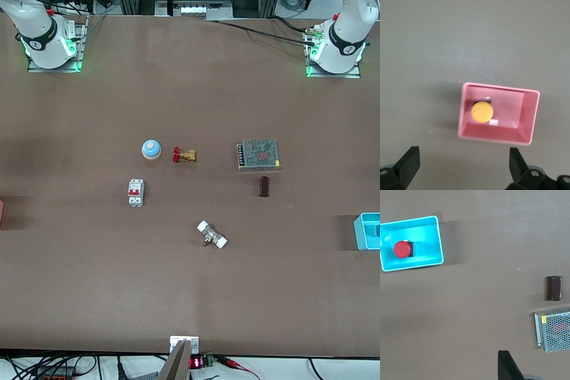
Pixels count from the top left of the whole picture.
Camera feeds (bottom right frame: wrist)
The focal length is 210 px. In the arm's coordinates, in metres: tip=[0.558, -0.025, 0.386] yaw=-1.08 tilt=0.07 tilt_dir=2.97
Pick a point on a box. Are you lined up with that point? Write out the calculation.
Box: pixel (433, 242)
Where the gripper would land: (453, 278)
Error right in the picture: about -0.051 m
Error up in the picture: about 0.095 m
Picture right, in the arm's axes = (cos(yaw), sin(yaw)) = (cos(-1.08), sin(-1.08)) = (0.471, -0.882)
Picture up, in the arm's axes = (-sin(yaw), cos(yaw)) = (0.882, 0.471)
Move = error right * picture right + error up * picture up = -0.051 * (0.471, -0.882) + 0.095 * (0.882, 0.471) = (0.060, 0.090) m
Goal = tip + move = (0.558, -0.025) + (0.060, 0.090) = (0.618, 0.065) m
Length of the move = sqrt(0.060^2 + 0.090^2) = 0.108 m
Lined up (within 0.02 m)? 0.108 >= 0.02, so no
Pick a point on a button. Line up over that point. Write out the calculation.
Button: pixel (402, 250)
Where the gripper would land: (453, 278)
Error right in the picture: about -0.111 m
Error up in the picture: about 0.077 m
Picture right, in the arm's axes = (cos(yaw), sin(yaw)) = (cos(-1.08), sin(-1.08)) = (0.471, -0.882)
Picture up, in the arm's axes = (-sin(yaw), cos(yaw)) = (0.882, 0.471)
Move = error right * picture right + error up * picture up = -0.111 * (0.471, -0.882) + 0.077 * (0.882, 0.471) = (0.016, 0.134) m
Goal = tip + move = (0.558, -0.025) + (0.016, 0.134) = (0.574, 0.109) m
Length of the move = sqrt(0.016^2 + 0.134^2) = 0.135 m
Already lined up (within 0.02 m)? 0.135 >= 0.02, so no
